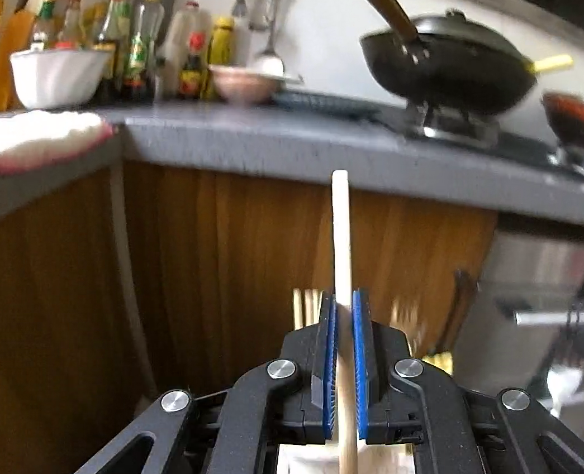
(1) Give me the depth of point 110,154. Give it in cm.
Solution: 32.0
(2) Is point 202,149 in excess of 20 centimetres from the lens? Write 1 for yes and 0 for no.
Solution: 1
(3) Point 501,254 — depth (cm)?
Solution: 38.6
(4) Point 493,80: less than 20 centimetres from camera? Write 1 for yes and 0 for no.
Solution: 0
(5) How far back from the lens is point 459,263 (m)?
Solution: 0.393
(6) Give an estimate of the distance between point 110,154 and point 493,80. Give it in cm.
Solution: 54.9
